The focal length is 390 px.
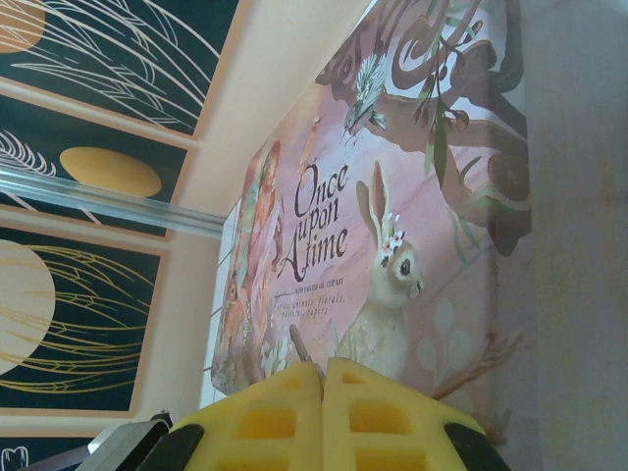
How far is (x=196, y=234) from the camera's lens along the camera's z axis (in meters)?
0.88

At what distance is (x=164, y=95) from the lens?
0.55 metres

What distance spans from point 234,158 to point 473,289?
0.64 m

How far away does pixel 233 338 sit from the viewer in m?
0.25

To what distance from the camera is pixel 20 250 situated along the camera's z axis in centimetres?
71.1

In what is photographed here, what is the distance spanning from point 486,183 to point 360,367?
50mm

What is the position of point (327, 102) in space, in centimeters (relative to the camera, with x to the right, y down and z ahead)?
(0.7, -6.7, 18.9)

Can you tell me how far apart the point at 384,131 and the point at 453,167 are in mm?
42

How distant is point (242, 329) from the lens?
0.772ft

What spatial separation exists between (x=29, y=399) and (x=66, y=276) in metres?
0.22

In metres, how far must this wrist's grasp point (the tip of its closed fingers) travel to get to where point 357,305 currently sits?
0.04

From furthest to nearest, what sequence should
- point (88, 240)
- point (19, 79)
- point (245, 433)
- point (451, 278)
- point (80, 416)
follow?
point (88, 240), point (80, 416), point (19, 79), point (451, 278), point (245, 433)

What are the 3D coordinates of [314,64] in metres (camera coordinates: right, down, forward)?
(0.001, -0.220, 0.483)

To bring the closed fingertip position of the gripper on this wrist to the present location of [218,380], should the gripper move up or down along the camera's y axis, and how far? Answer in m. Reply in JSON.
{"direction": "down", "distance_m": 0.060}

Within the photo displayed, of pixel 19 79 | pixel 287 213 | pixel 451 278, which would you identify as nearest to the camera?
pixel 451 278

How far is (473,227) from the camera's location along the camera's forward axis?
8.8cm

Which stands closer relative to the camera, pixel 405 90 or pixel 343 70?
pixel 405 90

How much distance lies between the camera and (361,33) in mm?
168

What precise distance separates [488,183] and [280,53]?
1.483ft

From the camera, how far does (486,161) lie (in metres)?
0.09

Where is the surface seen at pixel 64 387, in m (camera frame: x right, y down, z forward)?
(-0.435, 0.257, 0.669)

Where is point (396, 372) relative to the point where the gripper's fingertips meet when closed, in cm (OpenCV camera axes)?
(2.0, 0.1, 0.9)

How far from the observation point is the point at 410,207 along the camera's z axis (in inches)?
4.37

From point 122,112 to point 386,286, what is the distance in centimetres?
59.8

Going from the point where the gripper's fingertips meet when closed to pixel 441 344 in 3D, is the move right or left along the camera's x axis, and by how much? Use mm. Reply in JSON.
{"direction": "right", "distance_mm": 28}

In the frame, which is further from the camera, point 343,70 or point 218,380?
point 218,380

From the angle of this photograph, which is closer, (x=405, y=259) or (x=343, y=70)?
(x=405, y=259)
